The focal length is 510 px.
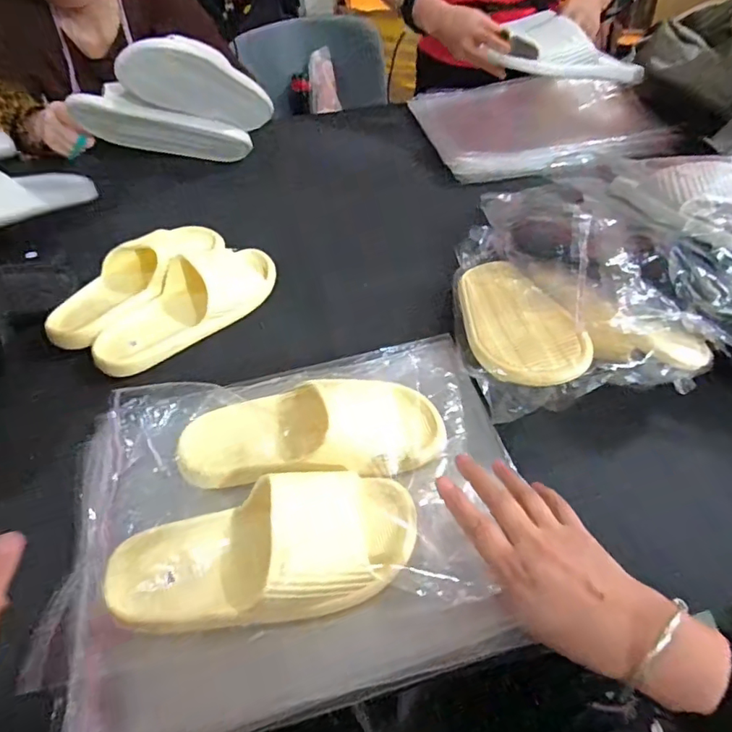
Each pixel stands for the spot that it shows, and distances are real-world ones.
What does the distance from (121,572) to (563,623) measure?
1.078ft

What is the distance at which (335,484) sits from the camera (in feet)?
1.462

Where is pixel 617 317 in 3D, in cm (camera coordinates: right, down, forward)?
(23.8, -4.6, 48.6)

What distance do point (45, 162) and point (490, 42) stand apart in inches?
31.60

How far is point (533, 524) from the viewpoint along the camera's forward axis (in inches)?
14.75

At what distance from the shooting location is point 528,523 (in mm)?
376

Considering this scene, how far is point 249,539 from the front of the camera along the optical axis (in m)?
0.426

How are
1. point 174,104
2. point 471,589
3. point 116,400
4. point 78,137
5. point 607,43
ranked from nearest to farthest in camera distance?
1. point 471,589
2. point 116,400
3. point 174,104
4. point 78,137
5. point 607,43

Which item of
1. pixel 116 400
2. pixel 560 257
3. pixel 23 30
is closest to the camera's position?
pixel 116 400

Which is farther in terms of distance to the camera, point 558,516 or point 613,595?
point 558,516

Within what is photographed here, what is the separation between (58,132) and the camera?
2.690ft

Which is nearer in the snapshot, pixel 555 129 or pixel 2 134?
pixel 2 134

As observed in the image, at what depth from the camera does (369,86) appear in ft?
4.913

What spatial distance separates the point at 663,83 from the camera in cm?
91.9

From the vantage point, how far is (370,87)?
149.7cm

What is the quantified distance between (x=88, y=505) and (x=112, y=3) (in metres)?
0.929

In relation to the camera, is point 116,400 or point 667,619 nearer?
point 667,619

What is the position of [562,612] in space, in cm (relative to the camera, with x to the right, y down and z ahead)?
(12.8, 16.0, 33.3)

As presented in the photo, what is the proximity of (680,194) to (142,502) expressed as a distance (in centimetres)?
63.4

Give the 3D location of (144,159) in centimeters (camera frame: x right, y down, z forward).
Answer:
(-38.7, -36.0, 89.4)

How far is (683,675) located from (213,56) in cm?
84.2

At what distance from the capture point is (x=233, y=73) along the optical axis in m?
0.750

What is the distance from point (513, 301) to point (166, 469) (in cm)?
39.9
